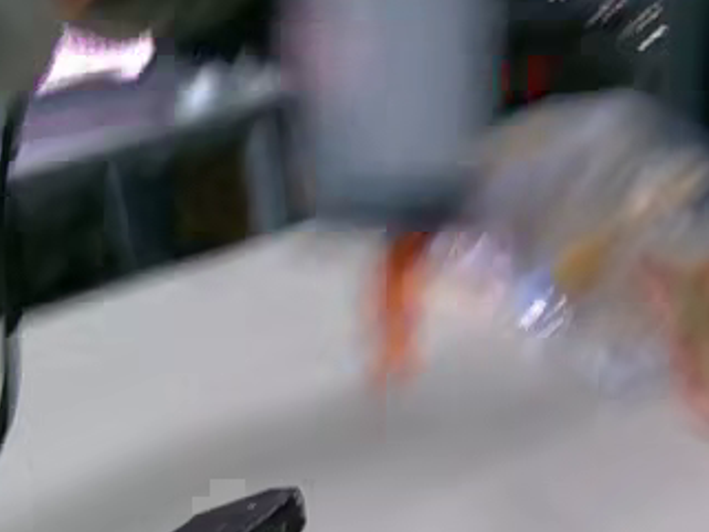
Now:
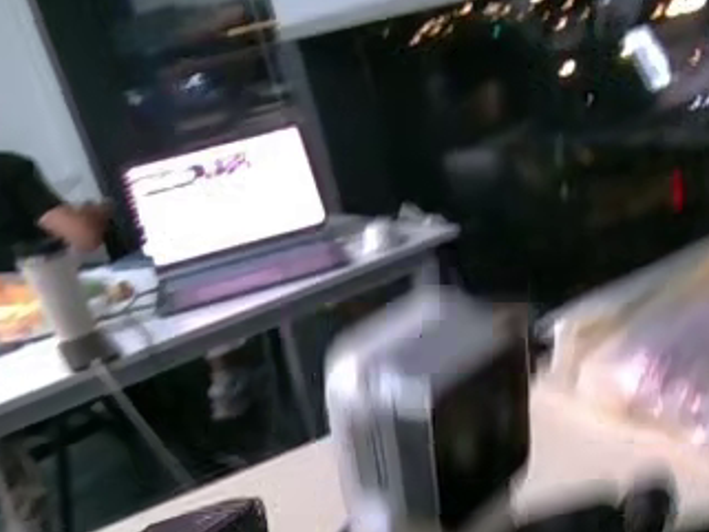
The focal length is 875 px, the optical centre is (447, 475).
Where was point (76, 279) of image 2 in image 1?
out of view
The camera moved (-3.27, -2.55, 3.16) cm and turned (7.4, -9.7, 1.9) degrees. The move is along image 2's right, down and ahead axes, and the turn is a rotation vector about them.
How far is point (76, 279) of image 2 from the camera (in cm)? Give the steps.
Match in image 1: out of view, so can't triangulate
Estimated depth ≈ 136.5 cm
